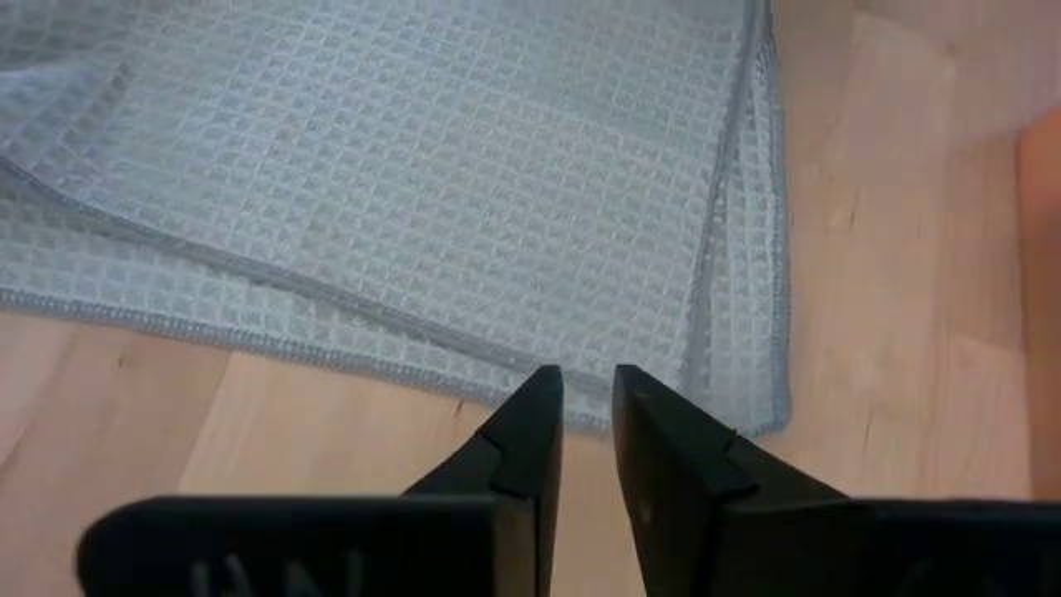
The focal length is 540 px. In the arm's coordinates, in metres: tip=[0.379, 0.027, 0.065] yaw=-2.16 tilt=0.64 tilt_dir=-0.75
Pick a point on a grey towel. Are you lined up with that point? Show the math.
Grey towel: at (436, 196)
Spot straight below the gripper: (539, 423)
Error right in the image ≈ -0.038 m
Error up in the image ≈ 0.079 m
Image right, in the arm's axes = (cos(yaw), sin(yaw)) = (cos(-2.16), sin(-2.16)) = (-0.556, -0.831)
Image up, in the arm's axes = (-sin(yaw), cos(yaw)) = (0.831, -0.556)
Move = error right × image right + error up × image up = -0.038 × (-0.556, -0.831) + 0.079 × (0.831, -0.556) = (0.087, -0.012) m
New position = tip + move = (0.379, 0.027) + (0.087, -0.012) = (0.466, 0.015) m
Length of the move = √(0.087² + (-0.012)²) = 0.088 m
Lined up (within 0.02 m)? 0.088 ≥ 0.02, so no
